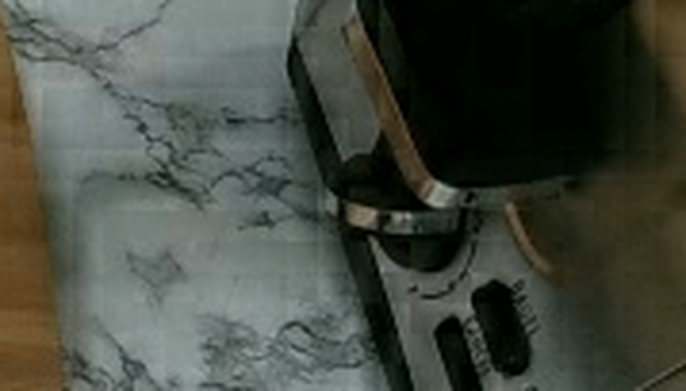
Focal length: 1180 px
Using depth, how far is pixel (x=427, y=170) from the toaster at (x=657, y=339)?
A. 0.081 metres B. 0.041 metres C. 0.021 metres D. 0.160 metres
B.
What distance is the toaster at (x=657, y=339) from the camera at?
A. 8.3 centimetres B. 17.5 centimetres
B.
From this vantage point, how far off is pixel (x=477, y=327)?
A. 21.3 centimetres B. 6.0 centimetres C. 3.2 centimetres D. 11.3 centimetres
A.
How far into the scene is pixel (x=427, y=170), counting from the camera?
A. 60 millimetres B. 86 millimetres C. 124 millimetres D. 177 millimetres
D.
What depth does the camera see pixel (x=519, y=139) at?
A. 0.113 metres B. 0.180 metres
B.
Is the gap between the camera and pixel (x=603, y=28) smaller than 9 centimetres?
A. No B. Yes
A.
